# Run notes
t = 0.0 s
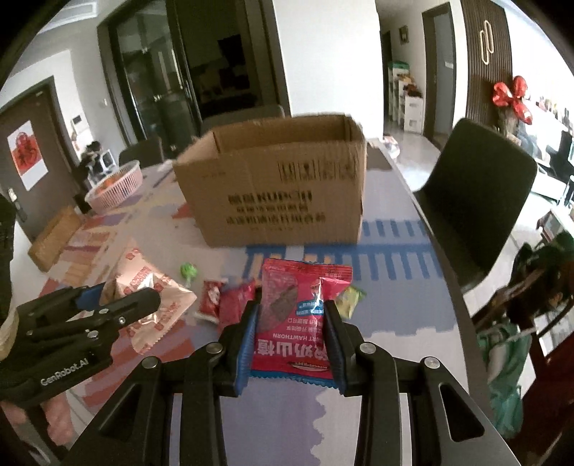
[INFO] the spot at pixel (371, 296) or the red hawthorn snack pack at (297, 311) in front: red hawthorn snack pack at (297, 311)
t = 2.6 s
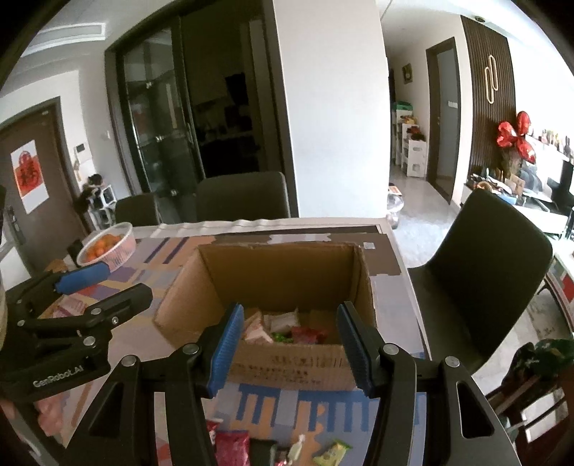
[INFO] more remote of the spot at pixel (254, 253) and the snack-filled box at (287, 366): spot at pixel (254, 253)
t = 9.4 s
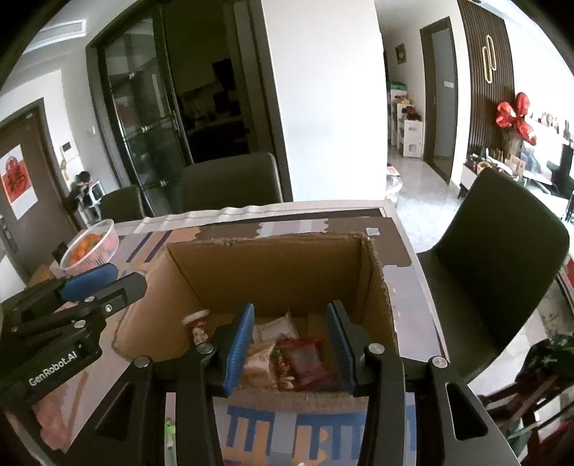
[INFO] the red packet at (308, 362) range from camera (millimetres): 232
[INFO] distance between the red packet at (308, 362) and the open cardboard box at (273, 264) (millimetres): 121
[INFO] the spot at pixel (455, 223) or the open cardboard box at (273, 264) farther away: spot at pixel (455, 223)
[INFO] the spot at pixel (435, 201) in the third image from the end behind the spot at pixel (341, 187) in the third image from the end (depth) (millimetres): 437
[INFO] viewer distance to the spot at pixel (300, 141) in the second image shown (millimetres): 1215
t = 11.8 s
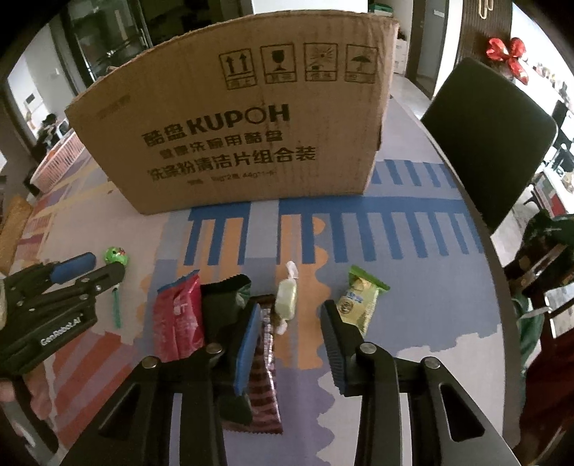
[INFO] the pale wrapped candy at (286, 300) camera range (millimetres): 134
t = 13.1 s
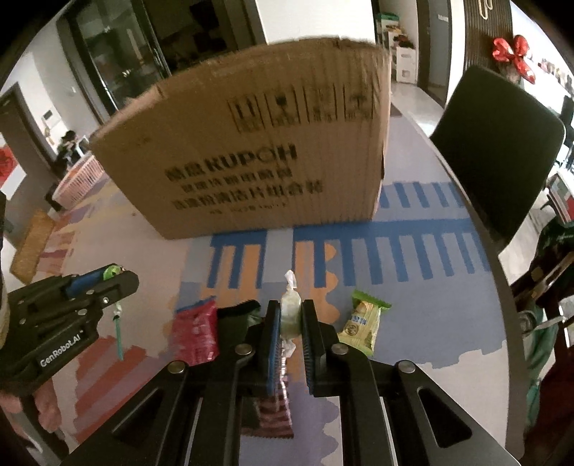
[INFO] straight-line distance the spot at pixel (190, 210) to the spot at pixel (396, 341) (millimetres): 205
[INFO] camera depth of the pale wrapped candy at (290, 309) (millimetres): 113
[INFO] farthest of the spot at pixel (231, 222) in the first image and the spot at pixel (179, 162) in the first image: spot at pixel (231, 222) in the first image
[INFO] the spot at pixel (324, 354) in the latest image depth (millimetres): 71
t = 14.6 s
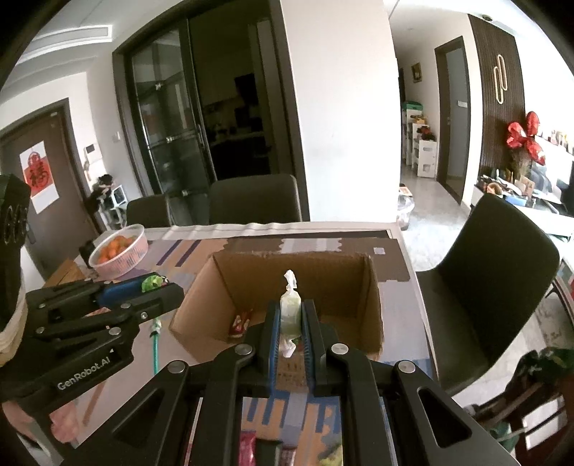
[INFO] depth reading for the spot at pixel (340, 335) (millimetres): 337
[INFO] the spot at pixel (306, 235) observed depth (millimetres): 619
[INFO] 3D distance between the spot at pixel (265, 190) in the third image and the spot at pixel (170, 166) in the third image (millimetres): 1299
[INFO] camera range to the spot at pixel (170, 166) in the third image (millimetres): 1510
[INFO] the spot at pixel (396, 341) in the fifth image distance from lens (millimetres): 140
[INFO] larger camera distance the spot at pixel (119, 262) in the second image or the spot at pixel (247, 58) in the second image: spot at pixel (247, 58) in the second image
